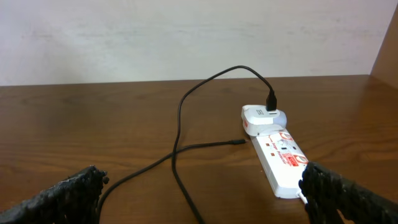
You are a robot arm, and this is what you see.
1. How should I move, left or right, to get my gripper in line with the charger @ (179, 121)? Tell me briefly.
With the gripper as reference, the charger @ (179, 121) sits to the left.
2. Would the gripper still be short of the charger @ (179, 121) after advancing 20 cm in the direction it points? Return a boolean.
true
